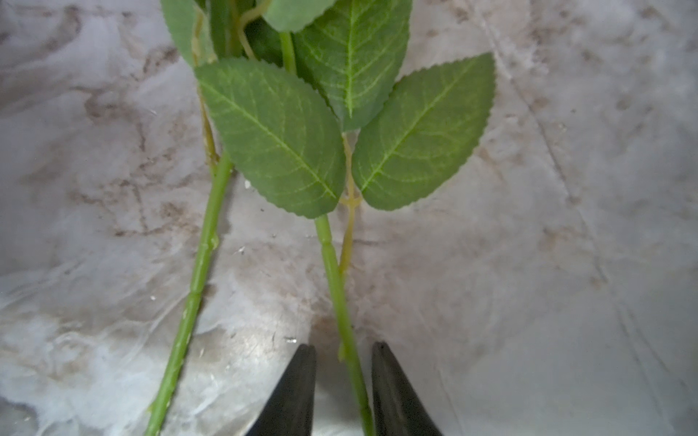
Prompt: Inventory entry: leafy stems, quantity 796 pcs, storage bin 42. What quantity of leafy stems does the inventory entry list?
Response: 796 pcs

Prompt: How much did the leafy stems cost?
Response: The photo can't show what the leafy stems cost.

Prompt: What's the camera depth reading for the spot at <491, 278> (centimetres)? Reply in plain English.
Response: I'd say 9.5 centimeters.

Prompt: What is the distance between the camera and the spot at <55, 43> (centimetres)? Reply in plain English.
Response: About 9.9 centimeters.

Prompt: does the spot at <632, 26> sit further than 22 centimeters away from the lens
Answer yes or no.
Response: no

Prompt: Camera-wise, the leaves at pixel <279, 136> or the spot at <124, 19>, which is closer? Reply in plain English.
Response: Looks like the leaves at pixel <279, 136>.

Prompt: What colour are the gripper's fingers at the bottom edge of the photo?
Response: The gripper's fingers are black.

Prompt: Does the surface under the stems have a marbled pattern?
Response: Yes, the surface under the stems has a marbled pattern.

